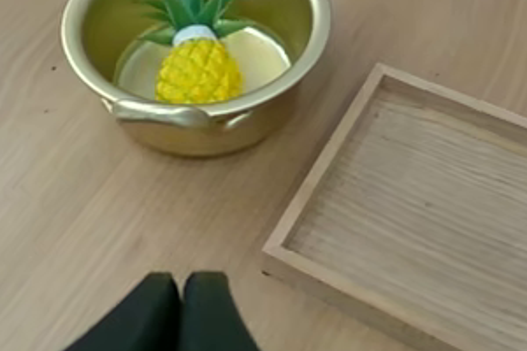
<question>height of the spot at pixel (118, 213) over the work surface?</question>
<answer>0.0 cm</answer>
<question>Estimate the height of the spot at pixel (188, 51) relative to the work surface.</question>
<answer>5.5 cm</answer>
